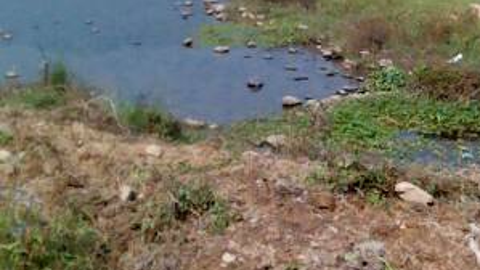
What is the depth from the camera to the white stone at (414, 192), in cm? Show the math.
Edges: (394, 185), (432, 204)
Actual size parallel to the image plane ≈ 32.7 cm
Size in pixels = √((432 - 394)² + (204 - 185)²) = 42 px
Focal length ≈ 1240 px
Depth = focal length × actual size / size in pixels = 1240 × 32.7 / 42 = 965.4 cm
